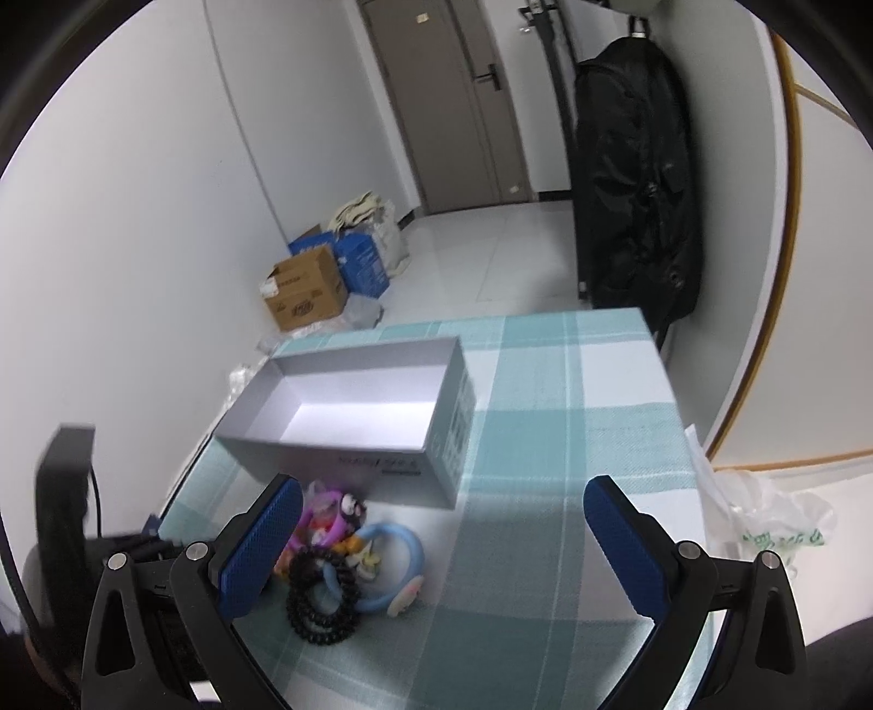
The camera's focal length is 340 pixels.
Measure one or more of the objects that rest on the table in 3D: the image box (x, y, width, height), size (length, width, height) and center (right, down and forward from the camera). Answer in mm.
1. white open box: [214, 338, 261, 169]; [190, 105, 61]; [-72, 47, 236] mm

